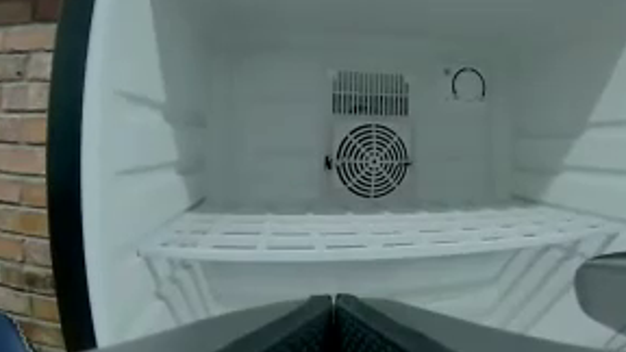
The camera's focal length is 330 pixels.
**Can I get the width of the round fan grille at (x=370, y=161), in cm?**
approx. 8.1cm

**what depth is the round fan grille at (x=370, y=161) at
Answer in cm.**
approx. 36.0cm

